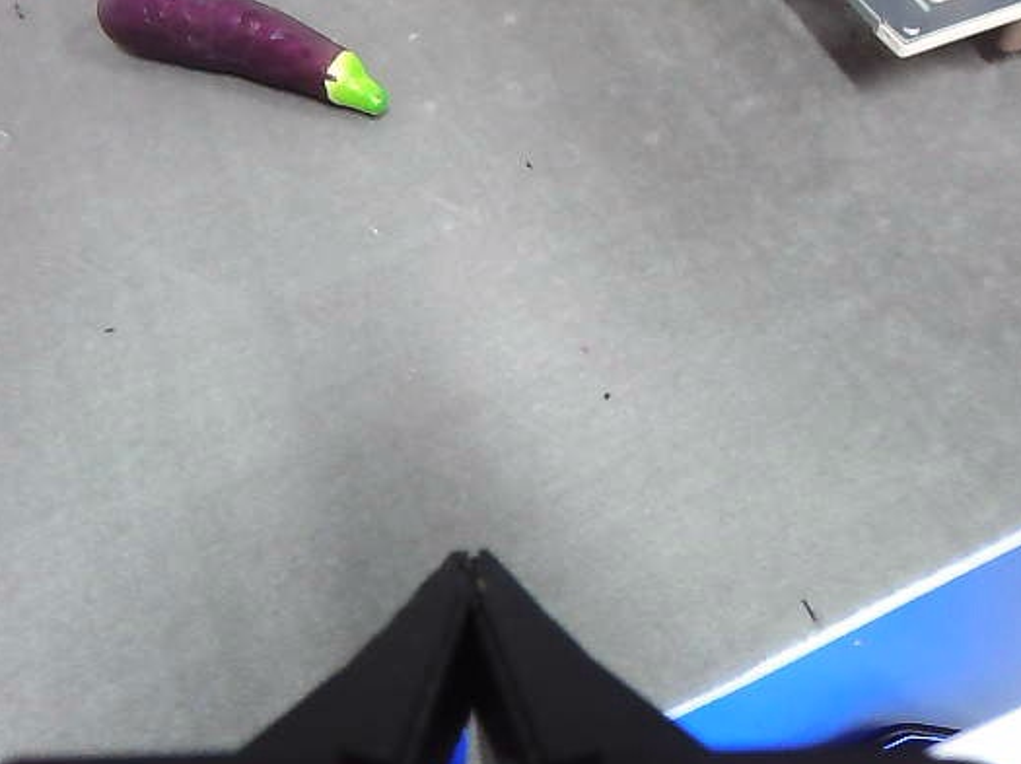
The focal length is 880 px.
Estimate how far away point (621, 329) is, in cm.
39.0
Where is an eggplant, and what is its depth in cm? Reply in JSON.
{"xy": [238, 35], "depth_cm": 44.8}
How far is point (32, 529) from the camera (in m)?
0.368
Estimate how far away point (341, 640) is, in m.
0.338
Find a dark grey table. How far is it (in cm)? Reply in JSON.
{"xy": [224, 364], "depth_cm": 39.8}
